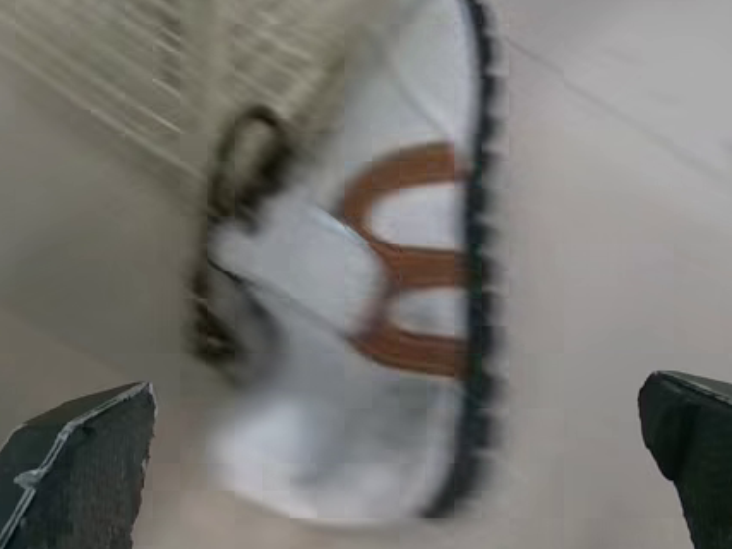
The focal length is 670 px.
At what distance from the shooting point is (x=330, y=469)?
0.16m

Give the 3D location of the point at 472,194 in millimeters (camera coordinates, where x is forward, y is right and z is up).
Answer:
(172, 27, 20)

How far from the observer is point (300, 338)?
0.500 ft

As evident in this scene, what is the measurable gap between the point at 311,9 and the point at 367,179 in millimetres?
123

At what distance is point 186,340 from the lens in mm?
196

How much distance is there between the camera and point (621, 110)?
0.927 ft

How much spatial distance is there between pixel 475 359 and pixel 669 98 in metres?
0.19

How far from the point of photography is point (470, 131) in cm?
17.7

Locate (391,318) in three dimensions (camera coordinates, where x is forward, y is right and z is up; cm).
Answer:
(15.3, 0.6, -1.0)

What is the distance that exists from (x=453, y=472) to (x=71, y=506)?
103 mm

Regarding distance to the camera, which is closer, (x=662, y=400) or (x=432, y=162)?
(x=662, y=400)

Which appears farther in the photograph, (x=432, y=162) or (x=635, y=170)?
(x=635, y=170)

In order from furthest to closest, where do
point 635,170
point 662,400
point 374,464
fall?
1. point 635,170
2. point 374,464
3. point 662,400

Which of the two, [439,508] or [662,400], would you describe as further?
[439,508]

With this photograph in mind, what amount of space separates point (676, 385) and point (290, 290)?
85 millimetres

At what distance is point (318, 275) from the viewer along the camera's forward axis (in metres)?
0.15

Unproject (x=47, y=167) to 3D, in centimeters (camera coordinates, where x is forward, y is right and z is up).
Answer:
(21.6, -10.4, 3.5)

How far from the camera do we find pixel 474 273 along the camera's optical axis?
165 mm

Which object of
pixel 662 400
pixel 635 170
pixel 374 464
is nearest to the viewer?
pixel 662 400

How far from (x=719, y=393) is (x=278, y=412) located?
0.10 metres

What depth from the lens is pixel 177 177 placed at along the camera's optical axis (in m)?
0.22

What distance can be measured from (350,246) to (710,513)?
0.311 feet

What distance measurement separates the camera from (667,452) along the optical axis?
9.3 cm
